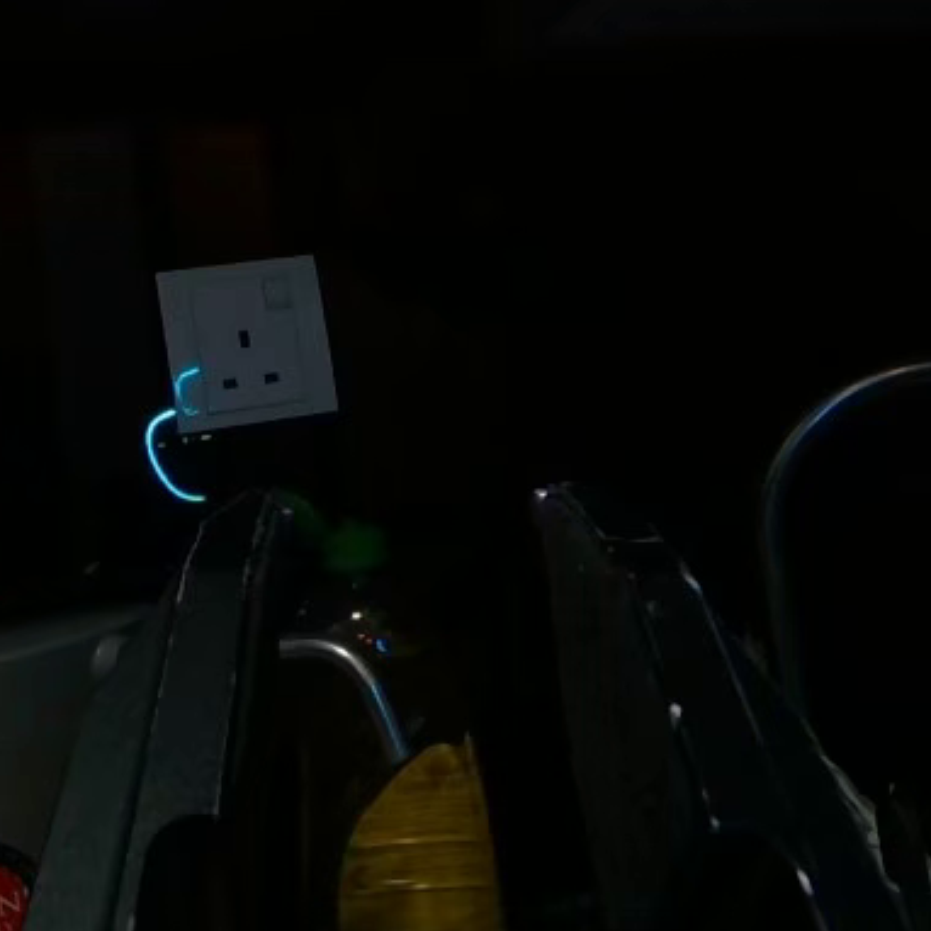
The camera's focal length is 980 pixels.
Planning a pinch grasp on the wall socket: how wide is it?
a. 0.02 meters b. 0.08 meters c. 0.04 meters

b. 0.08 meters

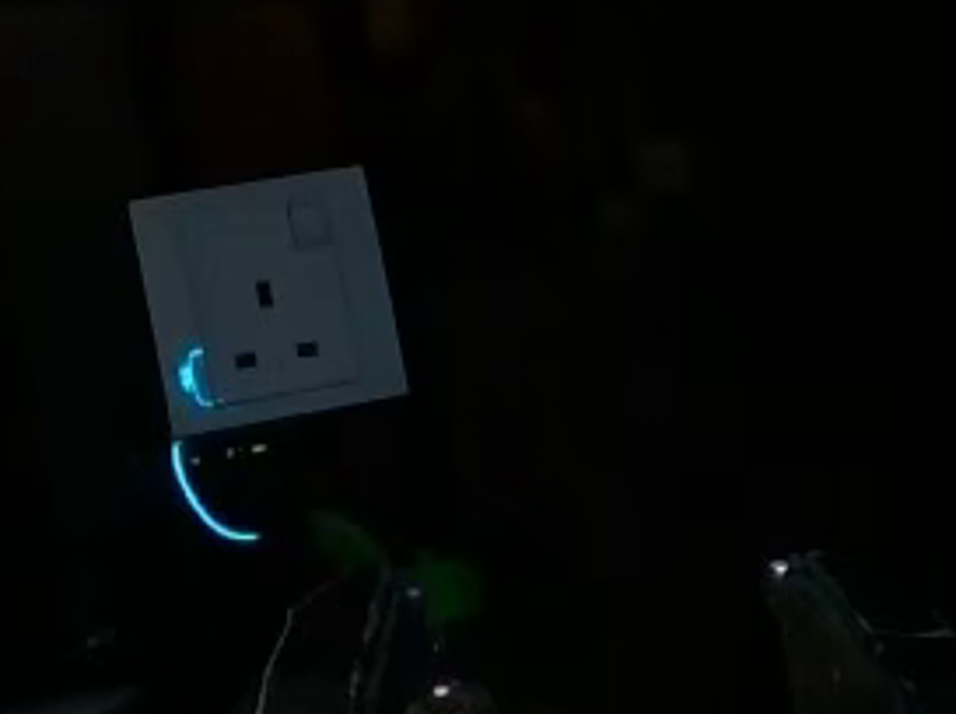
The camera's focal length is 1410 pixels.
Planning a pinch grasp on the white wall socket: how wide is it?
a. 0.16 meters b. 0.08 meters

b. 0.08 meters

